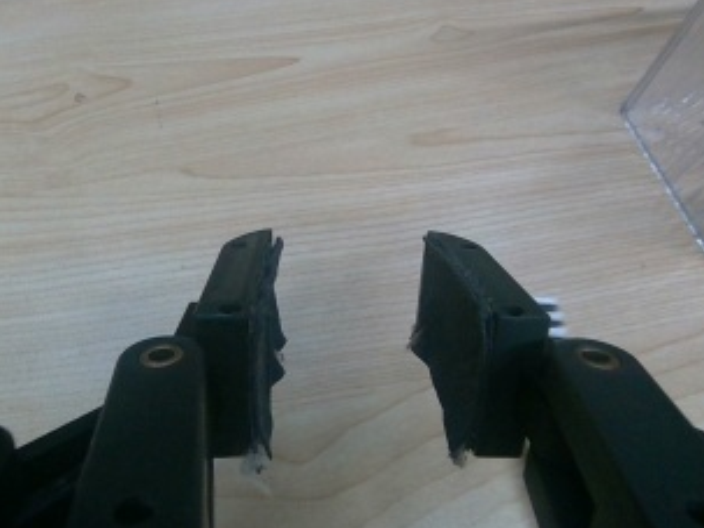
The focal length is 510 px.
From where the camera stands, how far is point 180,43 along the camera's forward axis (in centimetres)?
21.6

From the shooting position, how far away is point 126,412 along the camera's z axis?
0.060m

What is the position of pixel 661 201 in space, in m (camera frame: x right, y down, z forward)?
(0.120, -0.025, 0.209)

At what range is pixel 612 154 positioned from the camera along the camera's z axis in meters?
0.217

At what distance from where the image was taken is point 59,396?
14.5 centimetres

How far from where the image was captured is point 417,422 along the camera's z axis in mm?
157

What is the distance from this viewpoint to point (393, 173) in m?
0.198

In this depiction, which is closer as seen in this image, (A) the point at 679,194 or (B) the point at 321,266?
(B) the point at 321,266

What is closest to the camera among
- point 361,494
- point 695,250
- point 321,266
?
point 361,494

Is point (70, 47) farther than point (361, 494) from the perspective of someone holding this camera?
Yes

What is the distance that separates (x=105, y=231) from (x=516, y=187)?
15.5cm

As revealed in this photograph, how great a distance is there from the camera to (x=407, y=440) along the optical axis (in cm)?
15.4

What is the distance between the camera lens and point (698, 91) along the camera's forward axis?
7.49 inches

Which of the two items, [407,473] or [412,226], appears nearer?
[407,473]

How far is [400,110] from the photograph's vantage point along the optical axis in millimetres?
213

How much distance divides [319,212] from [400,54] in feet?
0.304

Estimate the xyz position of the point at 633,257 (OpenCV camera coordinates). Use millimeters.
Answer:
(102, -3, 195)

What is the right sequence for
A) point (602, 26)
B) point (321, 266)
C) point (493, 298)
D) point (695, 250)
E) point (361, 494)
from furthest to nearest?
point (602, 26) → point (695, 250) → point (321, 266) → point (361, 494) → point (493, 298)

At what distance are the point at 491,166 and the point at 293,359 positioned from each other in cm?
11.1

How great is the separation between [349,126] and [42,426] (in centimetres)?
15.2

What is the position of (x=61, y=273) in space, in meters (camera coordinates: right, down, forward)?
(-0.099, 0.003, 0.162)

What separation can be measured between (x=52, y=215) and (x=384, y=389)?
0.429ft

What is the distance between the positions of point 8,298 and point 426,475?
14.4cm
